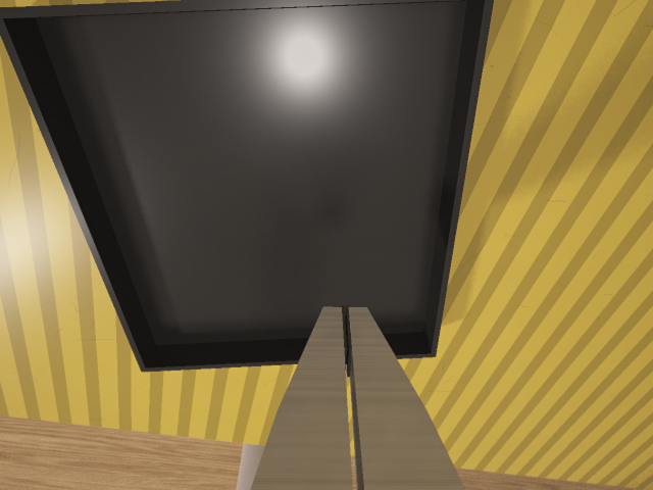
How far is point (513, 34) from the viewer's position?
0.517 feet

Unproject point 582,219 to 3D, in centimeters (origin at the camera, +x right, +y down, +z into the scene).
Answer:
(13.8, -1.3, 20.5)

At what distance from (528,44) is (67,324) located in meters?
0.284

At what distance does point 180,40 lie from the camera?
0.499ft

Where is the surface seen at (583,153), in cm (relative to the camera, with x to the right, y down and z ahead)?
(12.5, -4.5, 18.5)

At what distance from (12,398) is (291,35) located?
299 millimetres

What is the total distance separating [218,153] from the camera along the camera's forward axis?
0.578 ft

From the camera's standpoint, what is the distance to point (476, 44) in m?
0.141

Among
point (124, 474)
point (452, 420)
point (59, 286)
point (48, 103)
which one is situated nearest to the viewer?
point (48, 103)

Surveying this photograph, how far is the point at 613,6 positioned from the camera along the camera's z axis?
0.505 feet

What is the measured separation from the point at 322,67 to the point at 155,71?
7.0cm

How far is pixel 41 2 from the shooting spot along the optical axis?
0.481 feet

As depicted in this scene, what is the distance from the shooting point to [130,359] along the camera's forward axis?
247 millimetres

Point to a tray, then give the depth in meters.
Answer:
[259,162], 0.179 meters

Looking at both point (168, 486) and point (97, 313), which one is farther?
point (168, 486)

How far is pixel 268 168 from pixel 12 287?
16.5 centimetres

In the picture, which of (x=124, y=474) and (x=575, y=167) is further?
(x=124, y=474)

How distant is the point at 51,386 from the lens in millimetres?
257
